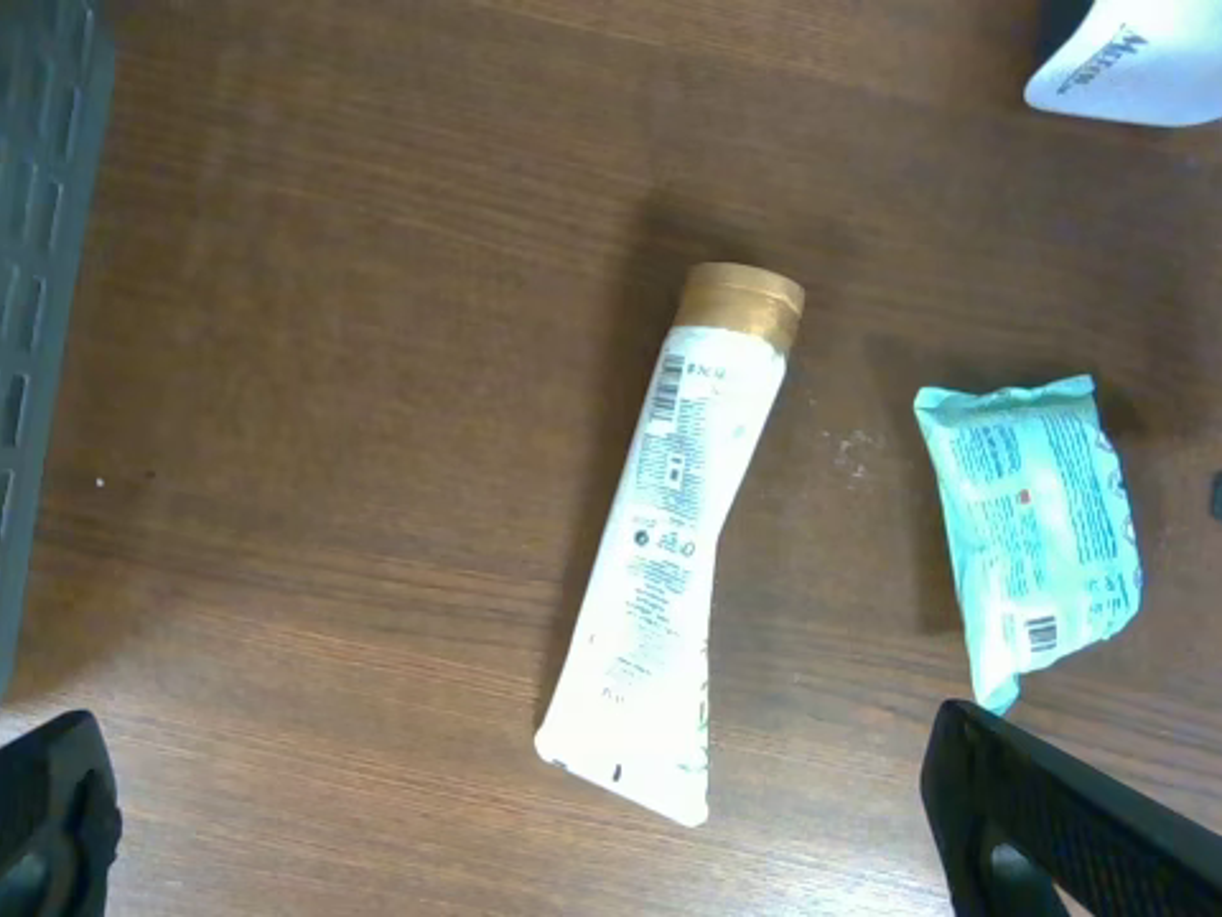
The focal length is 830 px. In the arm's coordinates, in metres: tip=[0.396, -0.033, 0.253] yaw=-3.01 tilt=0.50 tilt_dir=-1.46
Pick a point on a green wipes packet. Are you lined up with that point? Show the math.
Green wipes packet: pixel (1027, 469)
Spot straight below the gripper: (514, 563)
Offset right in the picture ≈ 0.198 m
Offset up in the picture ≈ 0.041 m
Picture right, in the arm's axes = (cos(yaw), sin(yaw)) = (cos(-3.01), sin(-3.01)) = (-0.991, -0.131)
Picture up, in the arm's axes = (-sin(yaw), cos(yaw)) = (0.131, -0.991)
Move = offset right * picture right + offset up * picture up = 0.198 * (-0.991, -0.131) + 0.041 * (0.131, -0.991) = (-0.191, -0.067) m
Goal = tip + move = (0.396, -0.033) + (-0.191, -0.067) = (0.205, -0.100) m
Distance to move = sqrt((-0.191)^2 + (-0.067)^2) = 0.202 m
Lined up (within 0.02 m)? 0.202 >= 0.02, so no
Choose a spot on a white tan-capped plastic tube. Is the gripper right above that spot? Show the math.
White tan-capped plastic tube: pixel (627, 717)
Spot straight below the gripper: (514, 563)
Offset right in the picture ≈ 0.045 m
Offset up in the picture ≈ -0.056 m
Picture right, in the arm's axes = (cos(yaw), sin(yaw)) = (cos(-3.01), sin(-3.01)) = (-0.991, -0.131)
Picture up, in the arm's axes = (-sin(yaw), cos(yaw)) = (0.131, -0.991)
Move = offset right * picture right + offset up * picture up = 0.045 * (-0.991, -0.131) + (-0.056) * (0.131, -0.991) = (-0.052, 0.050) m
Goal = tip + move = (0.396, -0.033) + (-0.052, 0.050) = (0.344, 0.017) m
Distance to move = sqrt((-0.052)^2 + 0.050^2) = 0.072 m
Lined up (within 0.02 m)? 0.072 >= 0.02, so no
